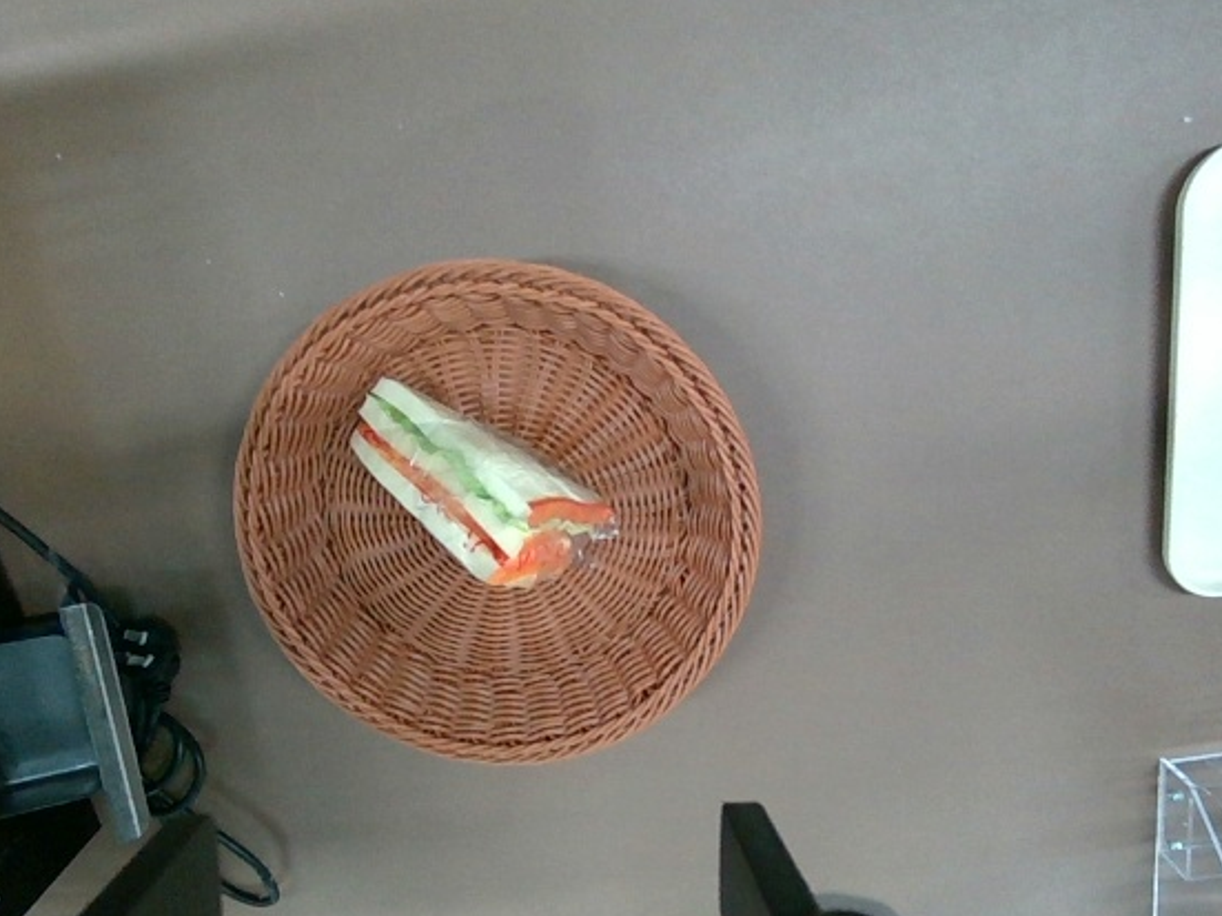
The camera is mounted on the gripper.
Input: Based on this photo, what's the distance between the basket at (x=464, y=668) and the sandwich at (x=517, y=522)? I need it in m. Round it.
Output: About 0.19 m
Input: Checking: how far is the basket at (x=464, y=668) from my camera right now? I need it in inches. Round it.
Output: About 22 in
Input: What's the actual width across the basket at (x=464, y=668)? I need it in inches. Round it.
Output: About 11 in
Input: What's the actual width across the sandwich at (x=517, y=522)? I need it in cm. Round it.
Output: About 7 cm
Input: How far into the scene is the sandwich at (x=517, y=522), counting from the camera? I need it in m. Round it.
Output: About 0.40 m
